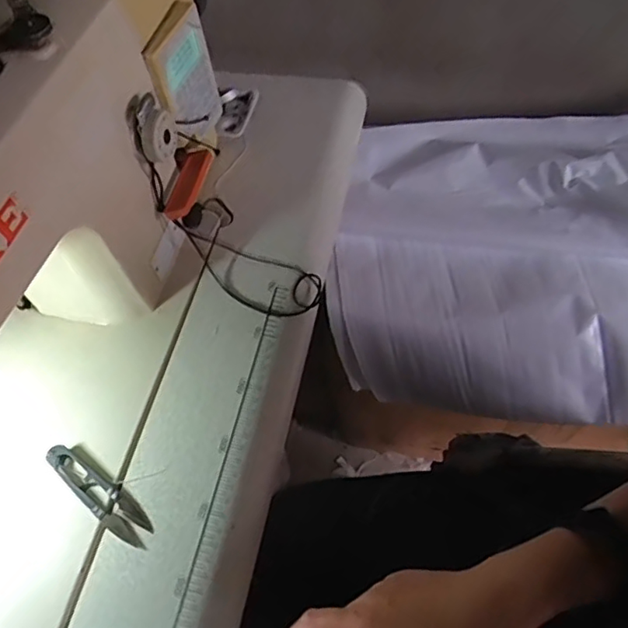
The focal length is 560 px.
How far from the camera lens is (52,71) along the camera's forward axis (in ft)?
1.16

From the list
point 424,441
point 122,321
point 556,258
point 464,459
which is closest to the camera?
point 122,321

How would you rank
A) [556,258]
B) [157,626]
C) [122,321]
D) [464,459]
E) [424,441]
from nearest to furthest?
1. [157,626]
2. [122,321]
3. [464,459]
4. [556,258]
5. [424,441]

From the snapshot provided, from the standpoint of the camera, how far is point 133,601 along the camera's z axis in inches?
15.01

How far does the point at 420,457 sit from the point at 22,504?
891mm

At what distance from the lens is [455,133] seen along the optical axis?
2.913 ft

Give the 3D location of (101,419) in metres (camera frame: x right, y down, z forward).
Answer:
(-0.173, 0.086, 0.455)

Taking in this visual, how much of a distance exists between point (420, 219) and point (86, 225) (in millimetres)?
504

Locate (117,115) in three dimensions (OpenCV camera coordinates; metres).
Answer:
(-0.146, -0.147, 0.415)

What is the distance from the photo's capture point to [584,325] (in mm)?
702

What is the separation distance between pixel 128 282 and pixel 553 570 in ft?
1.23

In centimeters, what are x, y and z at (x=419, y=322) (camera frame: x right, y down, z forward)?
(13.5, 1.1, 71.9)

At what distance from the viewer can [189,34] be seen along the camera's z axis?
0.47m

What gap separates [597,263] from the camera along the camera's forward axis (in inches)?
29.07

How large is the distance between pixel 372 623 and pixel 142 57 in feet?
1.41

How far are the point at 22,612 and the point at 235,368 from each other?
0.739 ft

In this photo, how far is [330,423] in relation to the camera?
121.8 centimetres

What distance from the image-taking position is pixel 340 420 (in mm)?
1202

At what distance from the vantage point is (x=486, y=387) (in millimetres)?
727

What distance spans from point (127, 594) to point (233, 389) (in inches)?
6.49

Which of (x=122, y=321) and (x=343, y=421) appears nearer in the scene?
(x=122, y=321)

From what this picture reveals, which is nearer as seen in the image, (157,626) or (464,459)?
(157,626)

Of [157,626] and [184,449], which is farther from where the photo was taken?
[184,449]
